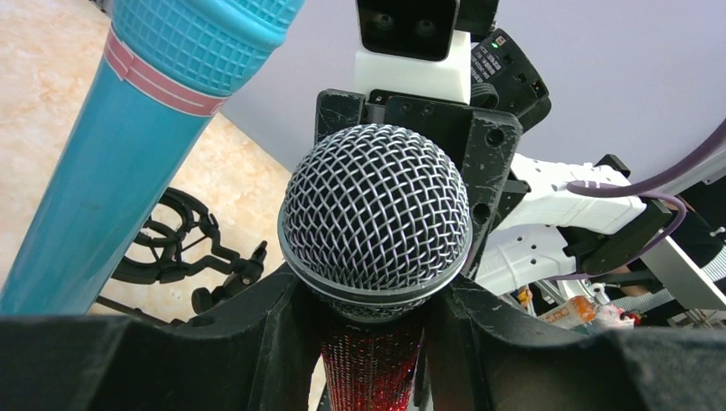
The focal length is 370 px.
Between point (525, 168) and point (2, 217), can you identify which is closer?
point (525, 168)

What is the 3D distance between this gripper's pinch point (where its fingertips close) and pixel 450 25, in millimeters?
101

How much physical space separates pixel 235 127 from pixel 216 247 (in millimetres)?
481

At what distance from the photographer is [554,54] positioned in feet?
2.033

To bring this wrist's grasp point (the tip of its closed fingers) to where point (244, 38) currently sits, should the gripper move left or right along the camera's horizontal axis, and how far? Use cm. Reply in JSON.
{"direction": "left", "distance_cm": 3.4}

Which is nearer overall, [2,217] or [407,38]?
[407,38]

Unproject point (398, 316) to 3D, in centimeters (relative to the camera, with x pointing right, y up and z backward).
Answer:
(0.8, -3.0, -10.0)

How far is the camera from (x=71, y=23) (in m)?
0.595

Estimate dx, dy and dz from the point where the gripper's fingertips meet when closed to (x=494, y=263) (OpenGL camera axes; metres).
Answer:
(0.164, -0.056, -0.333)

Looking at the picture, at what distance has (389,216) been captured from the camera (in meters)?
0.084

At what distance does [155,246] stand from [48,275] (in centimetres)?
13.1

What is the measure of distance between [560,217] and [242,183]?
0.491m

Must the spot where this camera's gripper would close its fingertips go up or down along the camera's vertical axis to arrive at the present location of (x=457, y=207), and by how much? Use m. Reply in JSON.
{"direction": "up", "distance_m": 0.019}

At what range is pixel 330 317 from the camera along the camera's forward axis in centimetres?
10.0

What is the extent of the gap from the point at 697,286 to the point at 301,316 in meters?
1.109

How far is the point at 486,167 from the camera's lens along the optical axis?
0.522 ft

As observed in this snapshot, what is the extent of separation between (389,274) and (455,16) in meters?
0.120

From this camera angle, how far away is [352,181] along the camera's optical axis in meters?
0.086

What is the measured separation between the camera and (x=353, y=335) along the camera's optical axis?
0.107m

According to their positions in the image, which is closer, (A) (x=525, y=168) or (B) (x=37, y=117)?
(A) (x=525, y=168)

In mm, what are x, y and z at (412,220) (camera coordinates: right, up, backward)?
(10, -3, -85)

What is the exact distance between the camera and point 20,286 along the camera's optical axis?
14.1 cm

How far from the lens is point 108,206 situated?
0.124 metres

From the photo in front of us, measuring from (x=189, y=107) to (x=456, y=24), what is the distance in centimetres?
11.5

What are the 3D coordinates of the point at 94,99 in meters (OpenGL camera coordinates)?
(-0.081, 0.031, -0.108)

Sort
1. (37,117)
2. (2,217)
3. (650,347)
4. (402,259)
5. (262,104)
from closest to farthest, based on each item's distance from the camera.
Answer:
(650,347) → (402,259) → (2,217) → (37,117) → (262,104)

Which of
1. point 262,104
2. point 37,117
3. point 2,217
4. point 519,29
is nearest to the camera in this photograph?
point 2,217
